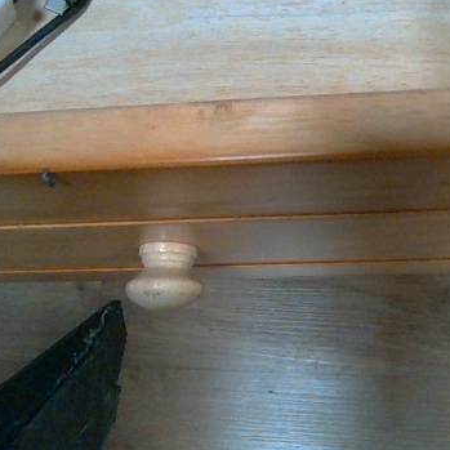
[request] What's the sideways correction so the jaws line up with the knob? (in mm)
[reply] left by 45
